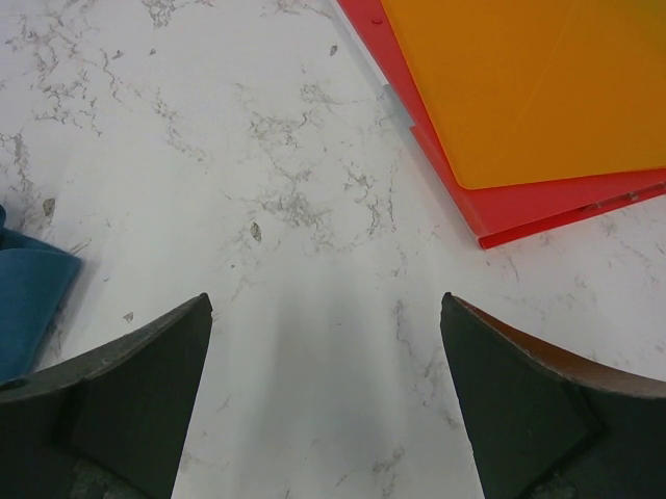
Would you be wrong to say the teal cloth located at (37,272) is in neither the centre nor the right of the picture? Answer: no
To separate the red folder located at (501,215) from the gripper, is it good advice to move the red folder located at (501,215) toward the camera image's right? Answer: yes
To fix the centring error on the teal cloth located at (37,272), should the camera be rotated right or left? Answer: left
